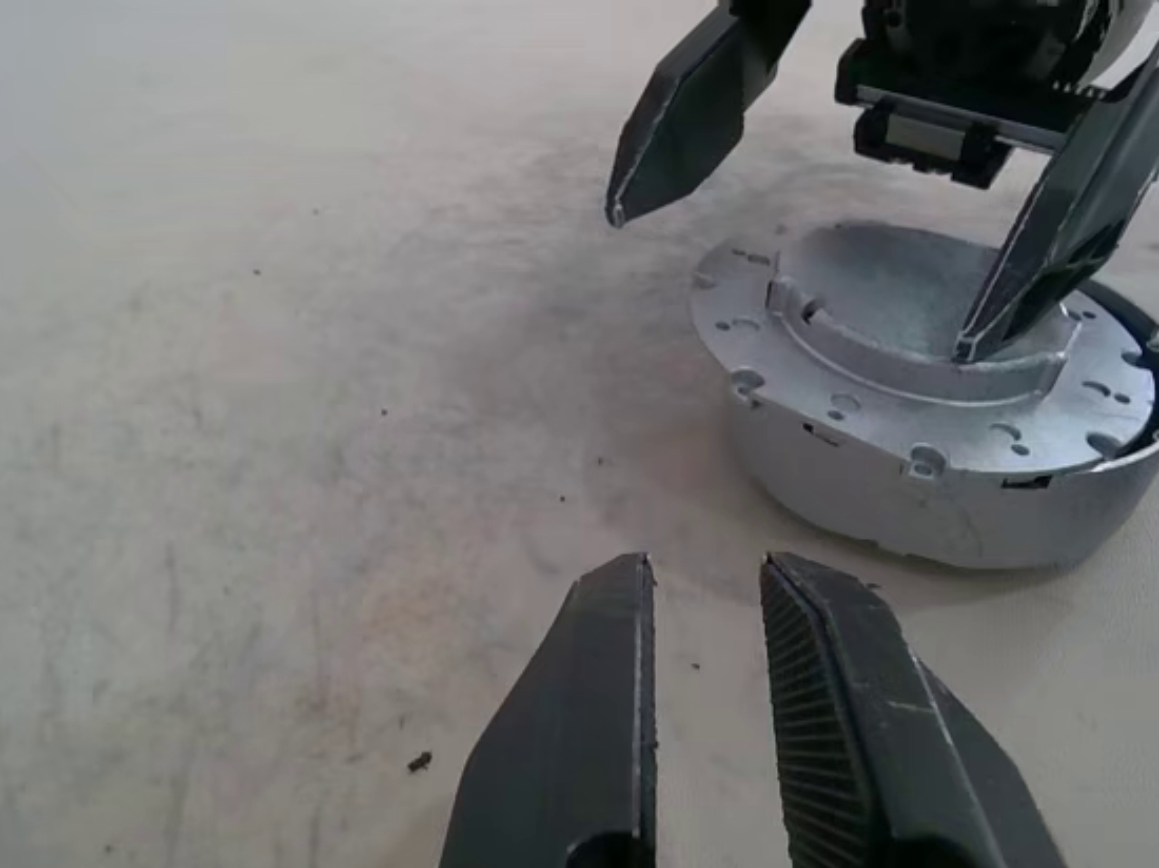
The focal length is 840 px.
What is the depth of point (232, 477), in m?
0.173
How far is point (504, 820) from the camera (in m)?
0.060
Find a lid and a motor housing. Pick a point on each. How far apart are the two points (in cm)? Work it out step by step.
Lid: pixel (949, 388), depth ≈ 15.9 cm
Motor housing: pixel (886, 496), depth ≈ 15.6 cm
Offset across the image ≈ 2.4 cm
Depth offset = 15.9 - 15.6 = 0.3 cm
Total distance = sqrt(offset across the image^2 + depth offset^2) = sqrt(2.4^2 + 0.3^2) = 2.4 cm
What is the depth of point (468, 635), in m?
0.145
